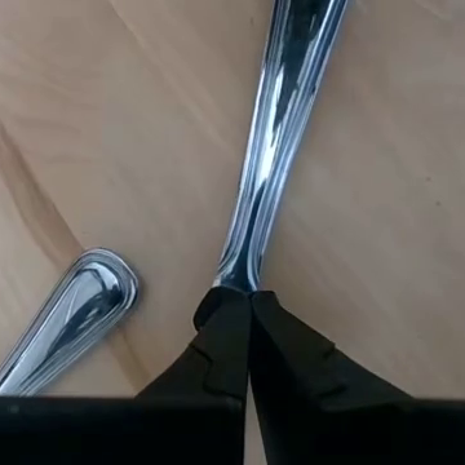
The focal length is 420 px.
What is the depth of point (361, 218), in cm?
10.7
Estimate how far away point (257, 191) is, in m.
0.107
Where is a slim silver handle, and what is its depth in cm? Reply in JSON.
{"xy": [92, 299], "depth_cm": 11.0}
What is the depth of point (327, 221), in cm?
10.8
